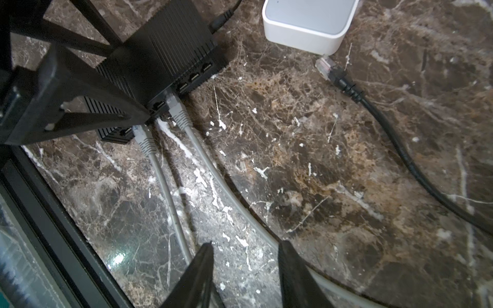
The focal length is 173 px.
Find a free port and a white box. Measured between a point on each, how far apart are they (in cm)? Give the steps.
Free port: at (194, 76), depth ≈ 16.0 cm
White box: at (306, 26), depth ≈ 13.7 cm
Difference in the image plane ≈ 10.0 cm
Depth difference = 16.0 - 13.7 = 2.3 cm
Straight-line distance = sqrt(difference in the image plane^2 + depth difference^2) = sqrt(10.0^2 + 2.3^2) = 10.3 cm
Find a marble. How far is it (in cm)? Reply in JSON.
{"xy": [293, 159], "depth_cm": 15.2}
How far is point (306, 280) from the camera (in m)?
0.066
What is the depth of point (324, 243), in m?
0.144
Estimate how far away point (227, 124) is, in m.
0.167
